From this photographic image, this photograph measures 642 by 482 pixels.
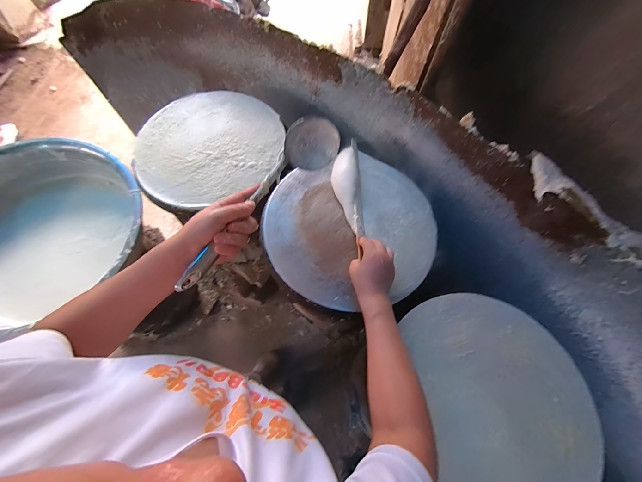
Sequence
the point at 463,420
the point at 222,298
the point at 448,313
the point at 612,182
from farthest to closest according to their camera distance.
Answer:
the point at 222,298, the point at 612,182, the point at 448,313, the point at 463,420

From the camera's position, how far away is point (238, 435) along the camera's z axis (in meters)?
0.261

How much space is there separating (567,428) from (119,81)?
4.857ft

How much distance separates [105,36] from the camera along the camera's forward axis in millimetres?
799

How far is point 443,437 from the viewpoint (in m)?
0.451

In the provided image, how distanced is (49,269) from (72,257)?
79 mm

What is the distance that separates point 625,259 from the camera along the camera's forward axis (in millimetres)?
454

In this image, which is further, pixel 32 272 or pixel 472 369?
pixel 32 272

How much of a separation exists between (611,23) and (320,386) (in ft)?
5.077

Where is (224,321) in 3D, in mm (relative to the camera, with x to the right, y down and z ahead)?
(-503, 419, 1410)

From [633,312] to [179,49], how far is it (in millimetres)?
1323

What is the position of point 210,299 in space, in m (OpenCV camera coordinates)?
(-0.562, 0.297, 1.383)

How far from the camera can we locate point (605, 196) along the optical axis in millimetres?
708

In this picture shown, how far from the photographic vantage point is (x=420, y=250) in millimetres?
575

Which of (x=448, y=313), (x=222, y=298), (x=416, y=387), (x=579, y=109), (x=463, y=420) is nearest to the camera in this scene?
(x=416, y=387)

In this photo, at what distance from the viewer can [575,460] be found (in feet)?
1.441

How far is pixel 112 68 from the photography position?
0.886 metres

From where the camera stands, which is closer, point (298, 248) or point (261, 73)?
point (298, 248)

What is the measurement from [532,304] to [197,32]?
1.184 m

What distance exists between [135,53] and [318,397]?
4.900ft

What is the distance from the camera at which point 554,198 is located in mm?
502

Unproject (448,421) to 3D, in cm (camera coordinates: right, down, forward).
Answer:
(21.7, 30.7, 45.9)

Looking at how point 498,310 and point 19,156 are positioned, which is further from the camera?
point 19,156
